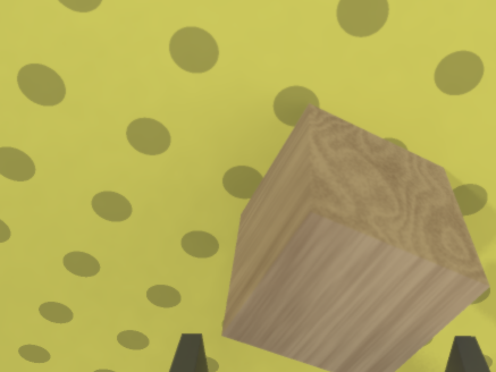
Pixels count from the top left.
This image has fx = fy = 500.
gripper has to go left to reach point (86, 42)? Return a boolean. -> true
is the gripper right of point (34, 237)
Return a boolean. -> true
From fingertips to the block, what's the distance (m)? Just the number. -> 0.036
